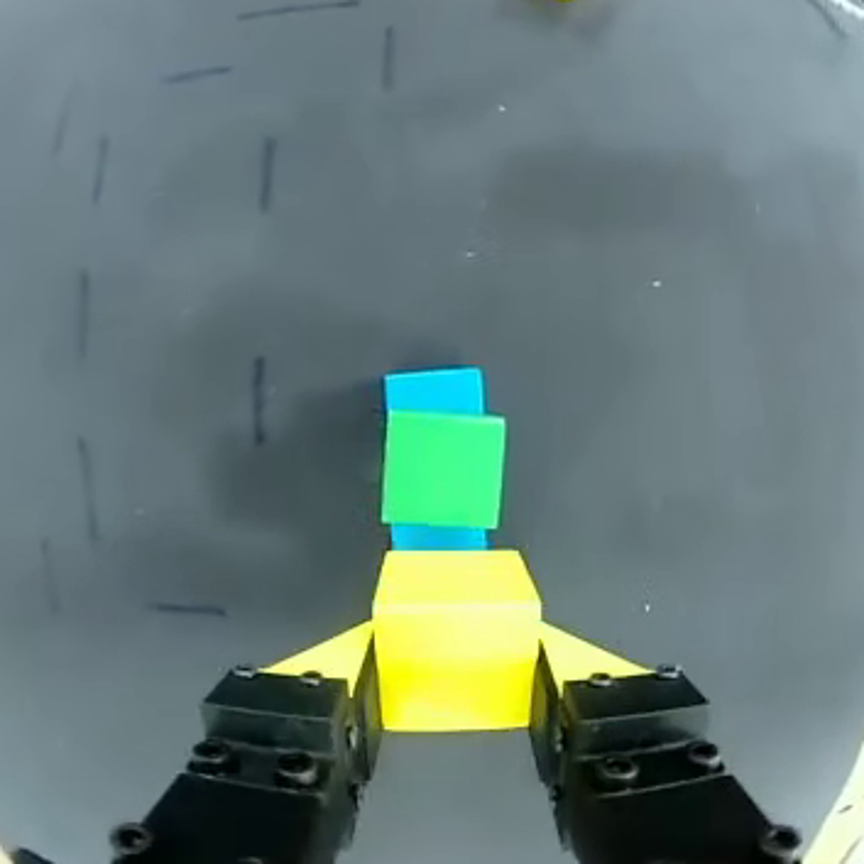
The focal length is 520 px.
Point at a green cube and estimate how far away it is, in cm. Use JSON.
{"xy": [444, 458], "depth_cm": 13.1}
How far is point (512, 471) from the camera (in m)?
0.195
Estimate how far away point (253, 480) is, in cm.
18.6
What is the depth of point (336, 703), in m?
0.077
